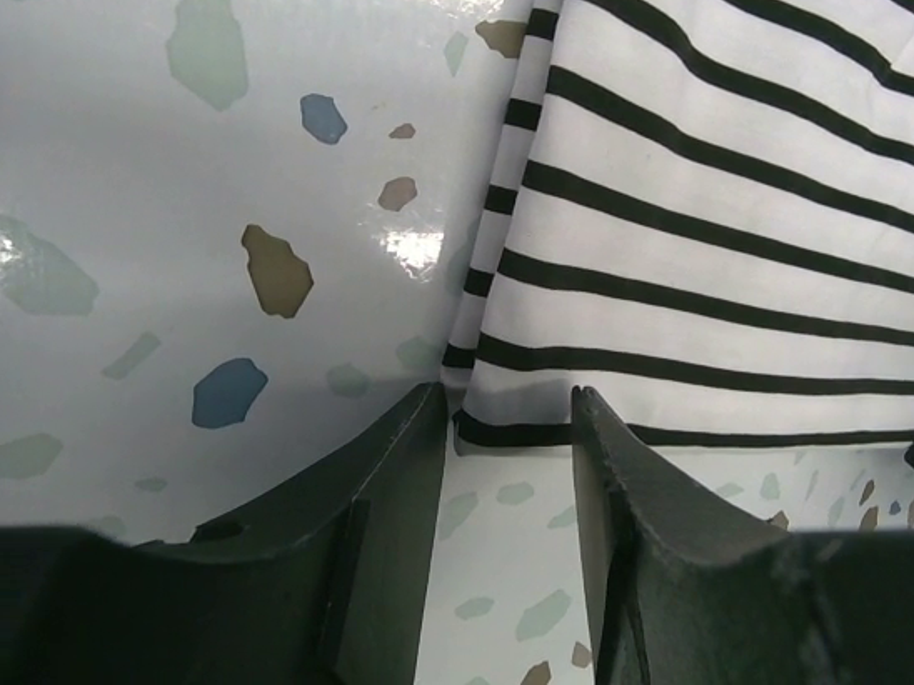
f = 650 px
end effector tip to the striped cloth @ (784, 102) distance (centimeters): 10.4
